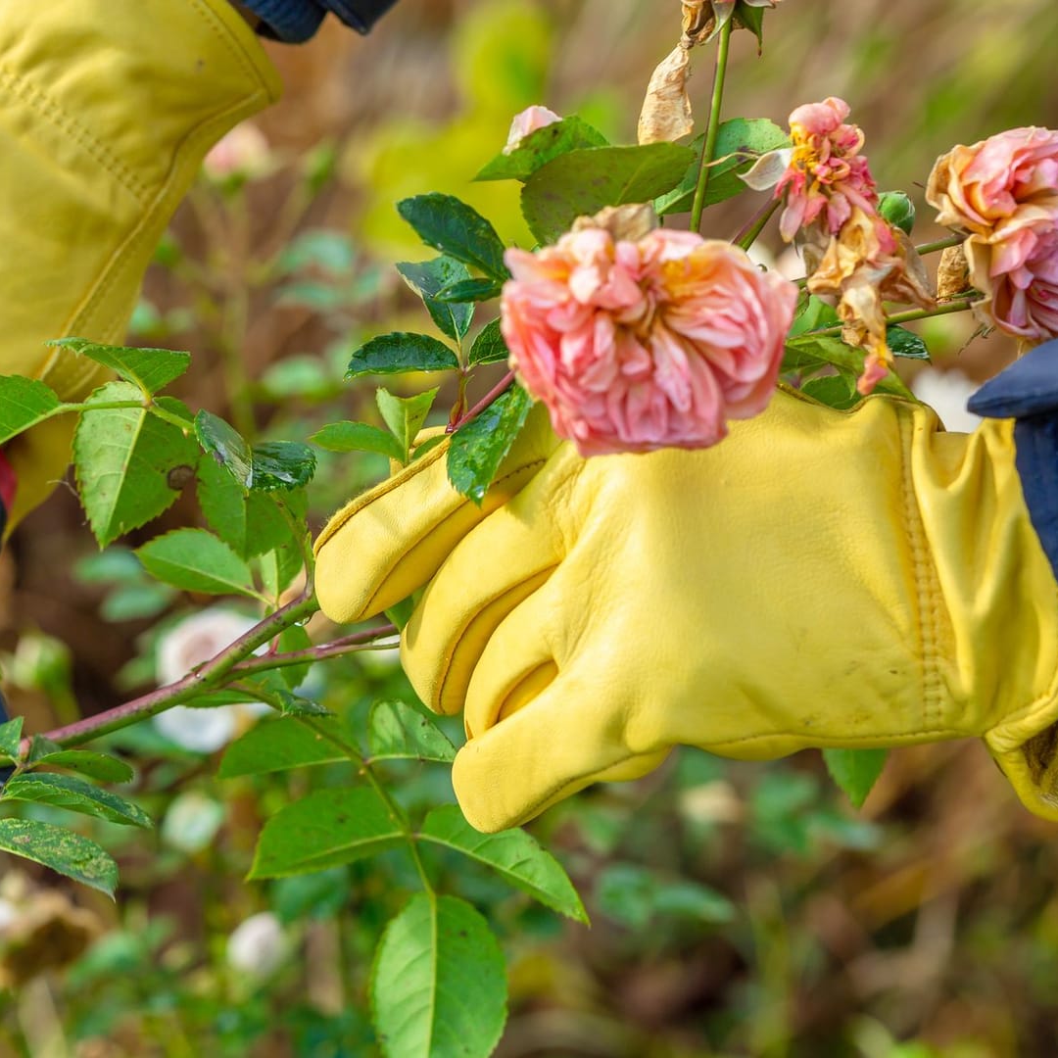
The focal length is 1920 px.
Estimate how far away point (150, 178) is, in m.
0.64
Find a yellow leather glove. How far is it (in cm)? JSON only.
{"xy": [728, 601], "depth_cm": 46.5}
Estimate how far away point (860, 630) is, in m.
0.47
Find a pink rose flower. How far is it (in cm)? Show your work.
Pixel: (646, 337)
Opposite edges: (506, 326), (781, 349)
Size in the image = sqrt((781 - 506)^2 + (349 - 326)^2) = 276 px
Real size ≈ 5.8 cm
Depth = focal length * real size / size in the image = 1920 * 5.8 / 276 = 40.3 cm
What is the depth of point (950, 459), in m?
0.48
